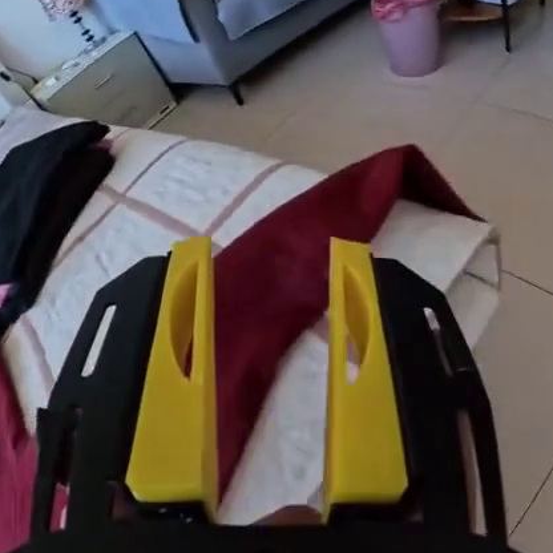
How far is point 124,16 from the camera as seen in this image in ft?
5.064

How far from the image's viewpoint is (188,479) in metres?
0.059

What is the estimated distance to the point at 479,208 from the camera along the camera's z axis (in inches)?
36.52

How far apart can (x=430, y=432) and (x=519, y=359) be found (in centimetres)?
81.4

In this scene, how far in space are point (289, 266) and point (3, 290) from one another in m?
0.377

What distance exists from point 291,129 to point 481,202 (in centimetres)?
80.1

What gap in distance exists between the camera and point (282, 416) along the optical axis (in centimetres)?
22.6

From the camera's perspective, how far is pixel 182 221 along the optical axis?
0.352 m

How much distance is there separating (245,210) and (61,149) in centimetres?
34.9

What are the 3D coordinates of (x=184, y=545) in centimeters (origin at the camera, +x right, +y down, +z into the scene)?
(-1.4, 4.0, 4.5)

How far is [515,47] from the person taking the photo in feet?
4.215

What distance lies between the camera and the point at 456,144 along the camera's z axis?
109.3cm

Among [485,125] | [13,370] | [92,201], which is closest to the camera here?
[13,370]

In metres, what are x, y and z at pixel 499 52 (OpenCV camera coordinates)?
(0.973, -0.988, 1.294)

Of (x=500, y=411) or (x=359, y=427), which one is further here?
(x=500, y=411)

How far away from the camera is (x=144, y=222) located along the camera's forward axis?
381 mm

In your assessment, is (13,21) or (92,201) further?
(13,21)

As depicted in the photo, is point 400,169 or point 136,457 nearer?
point 136,457

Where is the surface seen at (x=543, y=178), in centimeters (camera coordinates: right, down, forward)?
(78.2, -29.3, 91.1)

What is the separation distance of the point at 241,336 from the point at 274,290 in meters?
0.039

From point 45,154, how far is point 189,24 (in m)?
1.201

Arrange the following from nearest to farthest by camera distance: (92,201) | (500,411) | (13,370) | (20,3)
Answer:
(13,370) < (92,201) < (500,411) < (20,3)

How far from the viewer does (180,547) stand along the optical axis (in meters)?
0.045
